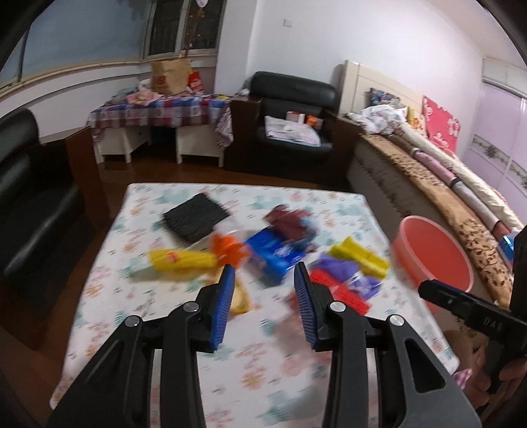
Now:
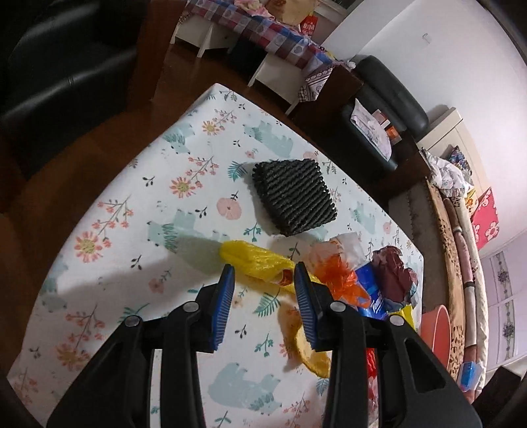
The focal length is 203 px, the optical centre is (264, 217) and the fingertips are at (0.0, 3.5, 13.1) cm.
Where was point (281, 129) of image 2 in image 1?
[177, 188]
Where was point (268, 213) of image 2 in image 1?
[182, 237]
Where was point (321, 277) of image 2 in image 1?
[221, 254]
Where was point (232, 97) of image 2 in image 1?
[142, 187]
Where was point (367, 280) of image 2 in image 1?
[263, 240]
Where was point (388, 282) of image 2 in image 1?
[285, 230]
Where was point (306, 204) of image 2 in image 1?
[201, 220]
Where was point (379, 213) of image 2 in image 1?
[283, 193]
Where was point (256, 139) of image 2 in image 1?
[164, 202]
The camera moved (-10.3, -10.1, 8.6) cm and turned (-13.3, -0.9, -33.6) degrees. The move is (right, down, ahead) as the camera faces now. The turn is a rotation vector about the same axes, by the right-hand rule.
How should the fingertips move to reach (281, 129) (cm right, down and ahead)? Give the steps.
In image 1: (177, 188)
Lens distortion: too large to triangulate
Depth ≈ 25.2 cm
Right of the camera ≈ 2.3 cm
Down from the camera ≈ -11.6 cm
Offset = (right, down, depth) - fingertips = (2.3, -11.6, 25.2) - (0.0, 3.5, 13.1) = (2.3, -15.1, 12.1) cm
Would closing now pinch that exact spot? no
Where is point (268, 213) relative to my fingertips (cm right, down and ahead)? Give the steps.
In image 1: (182, 237)
Lens distortion: too large to triangulate
Depth ≈ 19.4 cm
Right of the camera = (x - centre x) · depth / focal length = (268 - 264) · 19.4 / 203 = 0.4 cm
Down from the camera = (y - centre y) · depth / focal length = (213 - 217) · 19.4 / 203 = -0.4 cm
Offset = (right, down, depth) - fingertips = (0.4, -0.4, 19.4) - (0.0, 3.5, 13.1) = (0.4, -3.9, 6.3) cm
Would closing now pinch that exact spot? no
